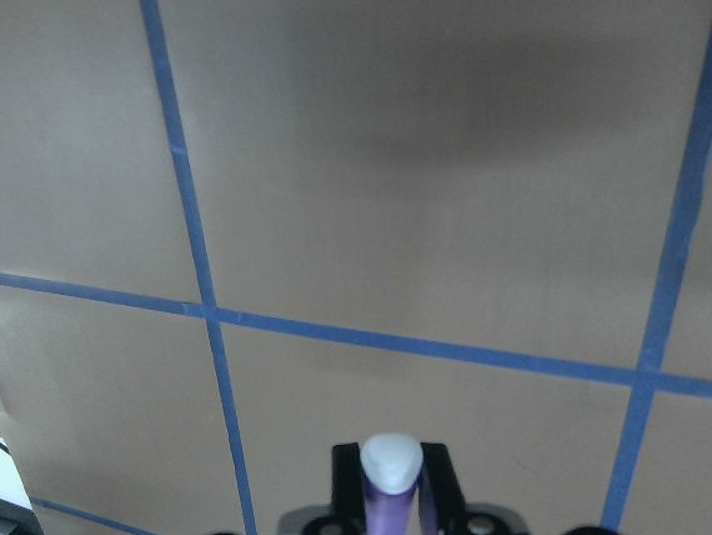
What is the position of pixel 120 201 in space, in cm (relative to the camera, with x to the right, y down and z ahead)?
(-13.5, -3.8, 33.1)

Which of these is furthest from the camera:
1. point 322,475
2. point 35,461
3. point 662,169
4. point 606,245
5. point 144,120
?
point 35,461

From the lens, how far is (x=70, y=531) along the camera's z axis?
20.72 inches

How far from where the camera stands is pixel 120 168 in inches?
12.57

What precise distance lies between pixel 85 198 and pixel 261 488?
228mm

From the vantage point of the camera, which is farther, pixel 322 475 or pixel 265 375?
pixel 322 475

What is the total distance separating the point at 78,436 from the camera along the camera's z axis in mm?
452

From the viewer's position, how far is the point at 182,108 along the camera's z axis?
0.290 m

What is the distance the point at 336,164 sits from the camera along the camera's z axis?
277mm

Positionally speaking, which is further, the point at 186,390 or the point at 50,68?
the point at 186,390

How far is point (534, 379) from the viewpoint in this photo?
29.7cm

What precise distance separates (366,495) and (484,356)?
0.179 m

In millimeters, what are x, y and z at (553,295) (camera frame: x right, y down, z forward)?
(93, 13, 273)

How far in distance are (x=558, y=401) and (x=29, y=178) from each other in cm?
32.7

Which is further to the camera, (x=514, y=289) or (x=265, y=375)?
(x=265, y=375)

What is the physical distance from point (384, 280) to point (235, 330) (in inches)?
4.12

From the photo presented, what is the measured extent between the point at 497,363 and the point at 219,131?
0.184 metres

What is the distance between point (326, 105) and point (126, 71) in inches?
4.23

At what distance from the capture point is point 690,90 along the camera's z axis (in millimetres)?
218

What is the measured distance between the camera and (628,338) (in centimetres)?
27.1

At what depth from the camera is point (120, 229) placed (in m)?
0.340

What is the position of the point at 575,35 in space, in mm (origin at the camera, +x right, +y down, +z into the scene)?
(83, -88, 221)

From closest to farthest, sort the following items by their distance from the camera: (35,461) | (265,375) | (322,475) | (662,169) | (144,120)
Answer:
(662,169) < (144,120) < (265,375) < (322,475) < (35,461)
